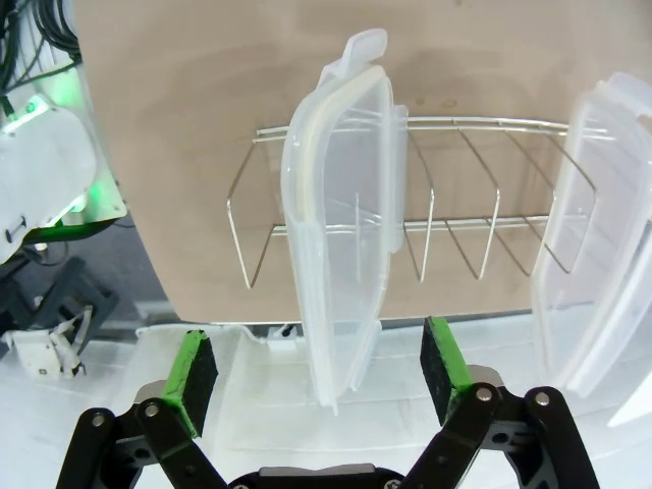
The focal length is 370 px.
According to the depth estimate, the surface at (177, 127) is 27.2 centimeters from the camera.
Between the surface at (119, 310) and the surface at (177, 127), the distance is 186.5 centimeters.
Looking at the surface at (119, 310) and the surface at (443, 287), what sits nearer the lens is the surface at (443, 287).
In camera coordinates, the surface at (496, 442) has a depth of 8.9 centimeters.
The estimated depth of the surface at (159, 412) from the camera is 8.8 centimeters.
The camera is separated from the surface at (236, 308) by 38.7 centimeters.
